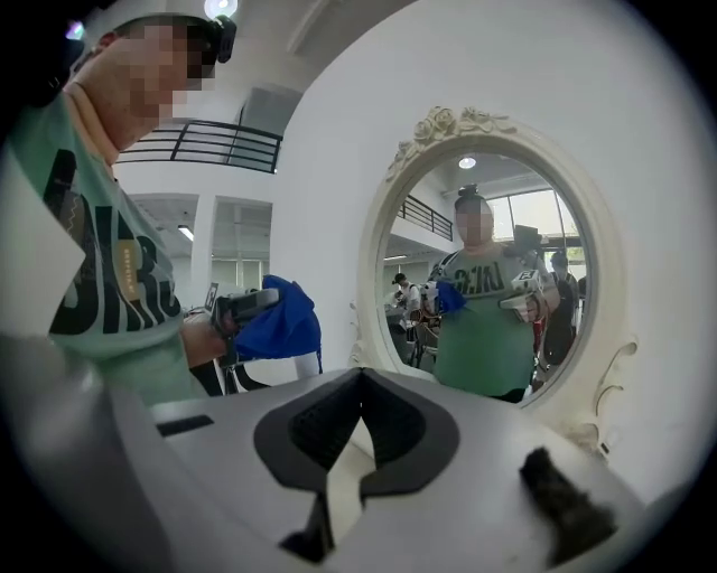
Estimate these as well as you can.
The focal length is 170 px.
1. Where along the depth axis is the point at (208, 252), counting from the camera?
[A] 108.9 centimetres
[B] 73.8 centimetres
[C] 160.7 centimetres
C
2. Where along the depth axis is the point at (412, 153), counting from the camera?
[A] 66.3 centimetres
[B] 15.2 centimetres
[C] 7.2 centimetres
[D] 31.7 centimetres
D
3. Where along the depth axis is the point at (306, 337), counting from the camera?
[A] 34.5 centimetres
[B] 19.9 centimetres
B
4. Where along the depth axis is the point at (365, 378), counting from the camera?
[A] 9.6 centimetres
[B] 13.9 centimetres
A
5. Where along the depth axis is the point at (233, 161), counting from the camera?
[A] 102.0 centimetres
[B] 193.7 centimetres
B
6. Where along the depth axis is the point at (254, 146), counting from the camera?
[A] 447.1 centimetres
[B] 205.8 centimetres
B
